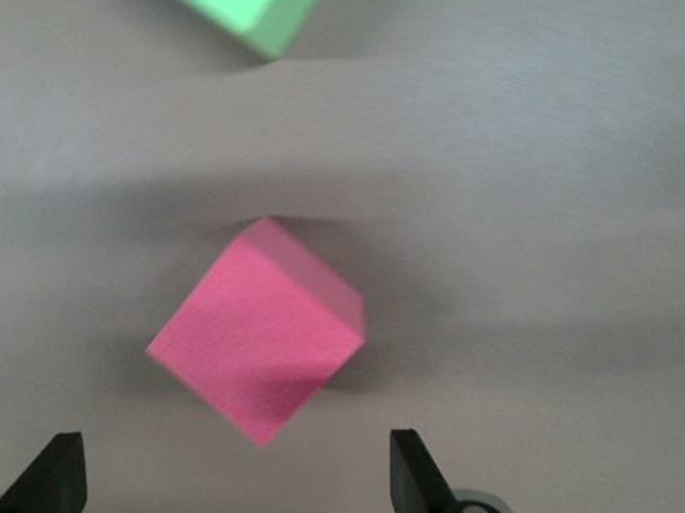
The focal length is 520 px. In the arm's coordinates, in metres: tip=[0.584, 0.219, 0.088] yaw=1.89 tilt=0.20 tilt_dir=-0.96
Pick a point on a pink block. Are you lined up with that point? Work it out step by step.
Pink block: pixel (271, 321)
Going straight down, the gripper lands at: (260, 391)
Gap right in the picture ≈ 0.005 m
Gap up in the picture ≈ 0.028 m
Picture right, in the arm's axes = (cos(yaw), sin(yaw)) = (cos(1.89), sin(1.89)) = (-0.314, 0.949)
Picture up, in the arm's axes = (-sin(yaw), cos(yaw)) = (-0.949, -0.314)
Move = gap right × picture right + gap up × picture up = 0.005 × (-0.314, 0.949) + 0.028 × (-0.949, -0.314) = (-0.028, -0.004) m
Target = tip + move = (0.584, 0.219) + (-0.028, -0.004) = (0.556, 0.215) m
Distance to move = √((-0.028)² + (-0.004)²) = 0.028 m
Lined up (within 0.02 m)? 0.028 ≥ 0.02, so no
